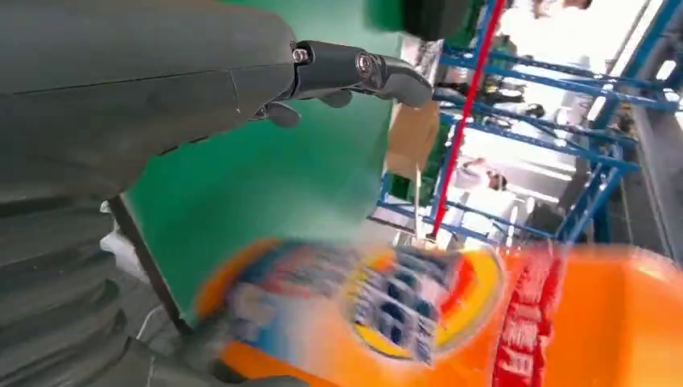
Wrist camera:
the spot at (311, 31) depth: 51.4cm
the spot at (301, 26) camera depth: 48.8cm
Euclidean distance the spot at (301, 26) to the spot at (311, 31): 2.8cm
